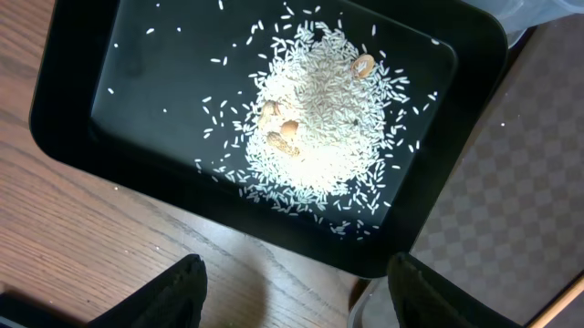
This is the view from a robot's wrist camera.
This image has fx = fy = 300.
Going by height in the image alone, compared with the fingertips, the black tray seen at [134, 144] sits higher.
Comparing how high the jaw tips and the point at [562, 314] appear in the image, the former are higher.
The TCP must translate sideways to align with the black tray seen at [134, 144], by 4.9 inches left.
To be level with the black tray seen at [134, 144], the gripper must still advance 5.7 inches.
